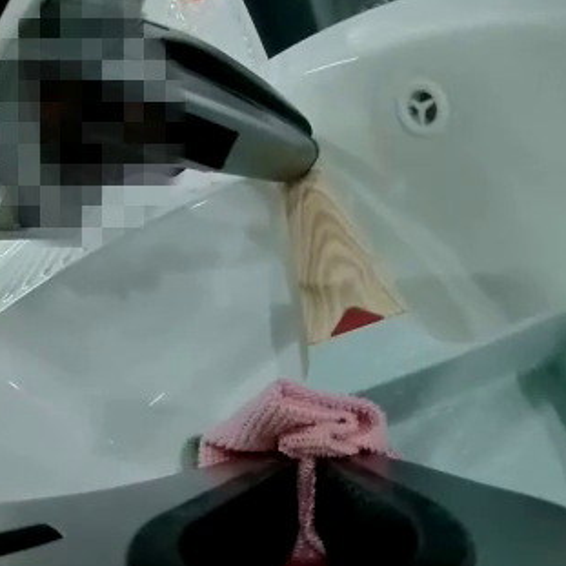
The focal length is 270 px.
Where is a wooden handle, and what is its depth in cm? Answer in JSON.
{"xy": [333, 259], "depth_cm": 11.2}
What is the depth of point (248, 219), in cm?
19.0
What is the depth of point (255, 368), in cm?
18.0
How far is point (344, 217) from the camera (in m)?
0.121
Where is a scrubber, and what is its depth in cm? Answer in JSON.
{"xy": [292, 430], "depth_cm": 10.4}
